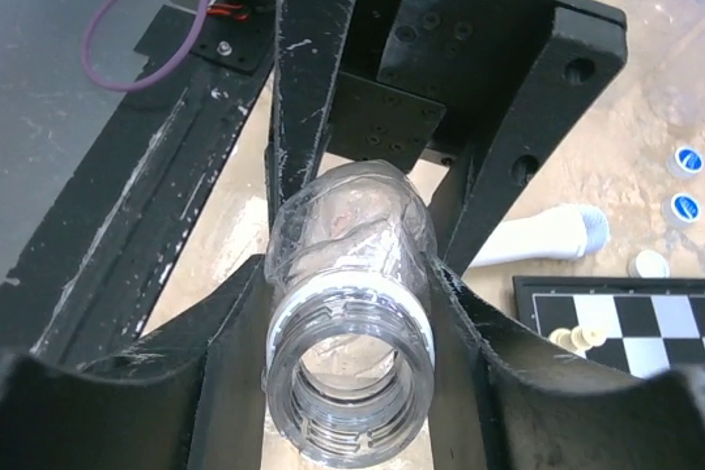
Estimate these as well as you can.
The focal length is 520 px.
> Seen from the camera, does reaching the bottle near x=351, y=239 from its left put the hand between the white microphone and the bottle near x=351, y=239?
no
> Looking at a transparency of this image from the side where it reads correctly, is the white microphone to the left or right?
right
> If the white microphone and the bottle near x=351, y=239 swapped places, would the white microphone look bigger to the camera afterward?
yes
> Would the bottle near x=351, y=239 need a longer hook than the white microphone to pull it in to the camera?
no
